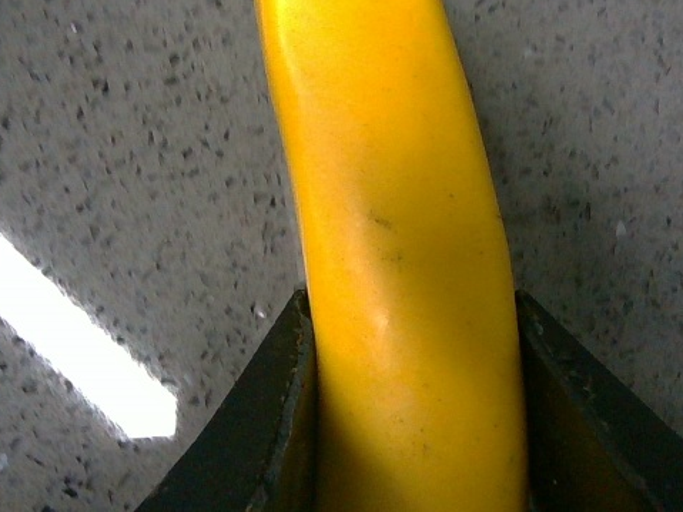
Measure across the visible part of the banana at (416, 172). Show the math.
Physical size ≈ 3.0 cm
Edge pixels: (293, 188), (488, 163)
Apparent size = √((488 − 293)² + (188 − 163)²) = 197 px
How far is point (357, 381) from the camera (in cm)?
7.7
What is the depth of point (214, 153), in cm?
12.0
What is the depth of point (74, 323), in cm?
11.2
